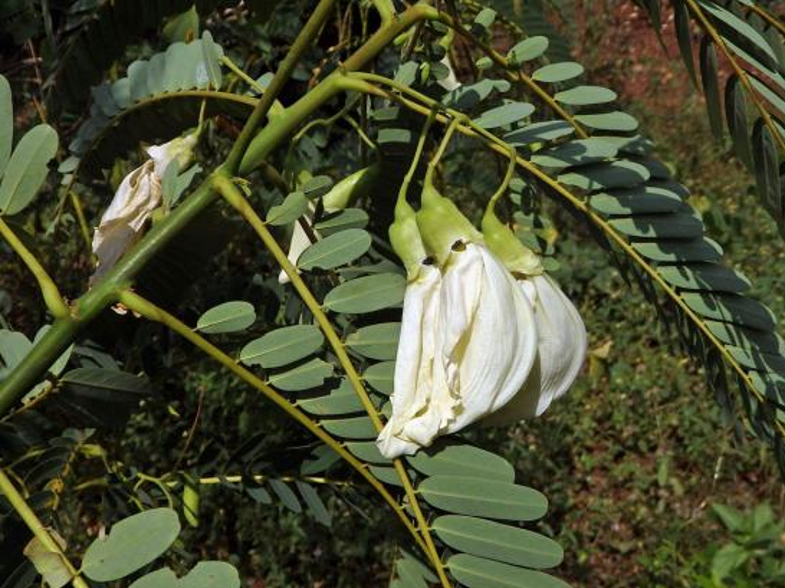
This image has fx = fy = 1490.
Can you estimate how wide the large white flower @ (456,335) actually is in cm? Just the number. 4.1
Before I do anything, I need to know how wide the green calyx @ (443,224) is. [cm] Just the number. 1.4
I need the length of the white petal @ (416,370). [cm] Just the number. 5.8
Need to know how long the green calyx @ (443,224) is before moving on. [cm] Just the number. 2.5
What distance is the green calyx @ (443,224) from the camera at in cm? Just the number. 47.7
